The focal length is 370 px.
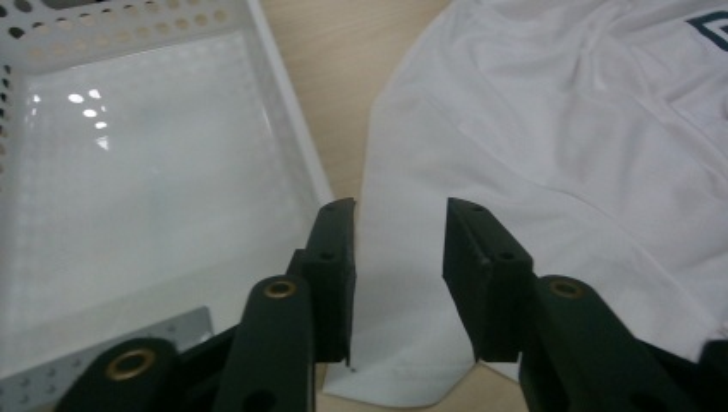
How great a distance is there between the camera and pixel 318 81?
0.263 metres

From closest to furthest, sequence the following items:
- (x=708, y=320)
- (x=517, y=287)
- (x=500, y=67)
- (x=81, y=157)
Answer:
(x=517, y=287)
(x=708, y=320)
(x=81, y=157)
(x=500, y=67)

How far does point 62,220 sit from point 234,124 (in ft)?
0.363

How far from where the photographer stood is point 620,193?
218mm

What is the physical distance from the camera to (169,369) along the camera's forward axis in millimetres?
56

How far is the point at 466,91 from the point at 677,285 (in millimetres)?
165

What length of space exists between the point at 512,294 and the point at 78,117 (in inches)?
11.32

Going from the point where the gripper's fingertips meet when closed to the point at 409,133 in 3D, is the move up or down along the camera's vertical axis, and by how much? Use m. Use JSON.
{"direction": "up", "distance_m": 0.053}

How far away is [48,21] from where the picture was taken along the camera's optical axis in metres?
0.247

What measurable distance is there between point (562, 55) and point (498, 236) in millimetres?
256

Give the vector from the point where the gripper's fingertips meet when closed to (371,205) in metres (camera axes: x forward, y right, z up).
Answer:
(0.100, -0.005, 0.007)

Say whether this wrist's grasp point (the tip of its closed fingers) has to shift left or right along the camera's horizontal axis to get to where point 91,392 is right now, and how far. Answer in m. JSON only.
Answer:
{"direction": "left", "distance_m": 0.048}

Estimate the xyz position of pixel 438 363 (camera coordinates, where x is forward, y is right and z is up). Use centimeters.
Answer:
(16.7, 3.4, -7.1)

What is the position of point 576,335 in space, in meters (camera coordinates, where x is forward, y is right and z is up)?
(0.058, 0.034, -0.021)

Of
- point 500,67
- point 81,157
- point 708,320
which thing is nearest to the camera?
point 708,320

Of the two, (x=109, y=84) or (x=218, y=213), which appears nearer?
(x=218, y=213)

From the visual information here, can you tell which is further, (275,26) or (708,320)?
(275,26)

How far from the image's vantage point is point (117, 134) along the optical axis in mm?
238

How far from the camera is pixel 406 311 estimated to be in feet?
0.598

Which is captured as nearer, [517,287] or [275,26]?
[517,287]

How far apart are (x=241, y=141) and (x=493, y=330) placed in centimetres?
20.1

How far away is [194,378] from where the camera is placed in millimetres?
64

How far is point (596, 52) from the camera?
10.92 inches

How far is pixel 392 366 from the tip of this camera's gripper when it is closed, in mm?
84

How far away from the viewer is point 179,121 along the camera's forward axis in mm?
244

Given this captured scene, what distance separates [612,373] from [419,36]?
281 mm

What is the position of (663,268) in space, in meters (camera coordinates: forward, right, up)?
(0.195, 0.160, -0.034)
